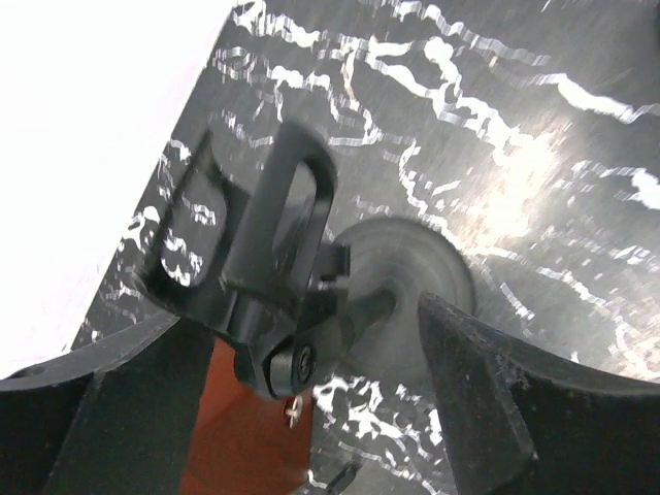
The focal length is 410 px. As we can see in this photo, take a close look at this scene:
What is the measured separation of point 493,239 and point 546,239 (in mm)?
31

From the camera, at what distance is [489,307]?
264mm

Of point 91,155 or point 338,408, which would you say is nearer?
point 338,408

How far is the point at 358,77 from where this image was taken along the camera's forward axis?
303 millimetres

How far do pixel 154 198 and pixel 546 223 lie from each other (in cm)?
31.9

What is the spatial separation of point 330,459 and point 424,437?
2.88 inches

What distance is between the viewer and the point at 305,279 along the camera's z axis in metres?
0.10

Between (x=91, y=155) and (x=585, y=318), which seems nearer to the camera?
(x=585, y=318)

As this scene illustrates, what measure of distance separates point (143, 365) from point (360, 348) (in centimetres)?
22.1

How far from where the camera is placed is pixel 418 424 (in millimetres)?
278

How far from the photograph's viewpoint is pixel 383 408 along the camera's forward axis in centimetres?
28.7

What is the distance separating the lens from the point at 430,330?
13.4 centimetres

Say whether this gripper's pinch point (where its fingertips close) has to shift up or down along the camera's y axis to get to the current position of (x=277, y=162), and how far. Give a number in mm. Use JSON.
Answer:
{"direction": "up", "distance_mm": 38}

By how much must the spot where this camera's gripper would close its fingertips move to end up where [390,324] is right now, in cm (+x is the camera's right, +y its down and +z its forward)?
(5.0, 3.4, 13.8)

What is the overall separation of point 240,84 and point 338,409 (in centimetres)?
27.5

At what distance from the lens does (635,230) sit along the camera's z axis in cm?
23.7

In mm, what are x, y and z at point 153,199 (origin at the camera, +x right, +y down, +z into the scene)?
(-156, -47, 370)

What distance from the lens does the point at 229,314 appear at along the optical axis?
0.329 ft

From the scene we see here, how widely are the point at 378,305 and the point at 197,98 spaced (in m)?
0.25

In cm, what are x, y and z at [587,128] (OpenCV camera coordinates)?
(16.5, -7.6, 24.8)

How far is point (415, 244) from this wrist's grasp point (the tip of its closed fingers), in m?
0.15

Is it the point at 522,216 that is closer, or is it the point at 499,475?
the point at 499,475

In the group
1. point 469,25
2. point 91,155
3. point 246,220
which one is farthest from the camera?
point 91,155

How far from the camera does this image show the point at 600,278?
0.795 ft

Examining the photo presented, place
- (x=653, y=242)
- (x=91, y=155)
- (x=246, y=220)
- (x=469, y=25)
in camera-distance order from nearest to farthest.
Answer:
(x=246, y=220) → (x=653, y=242) → (x=469, y=25) → (x=91, y=155)

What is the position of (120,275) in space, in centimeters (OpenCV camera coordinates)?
(-19.2, 2.4, 38.1)

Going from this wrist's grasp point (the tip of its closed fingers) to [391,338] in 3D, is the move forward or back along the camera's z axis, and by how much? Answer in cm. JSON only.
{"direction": "forward", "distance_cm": 13.7}
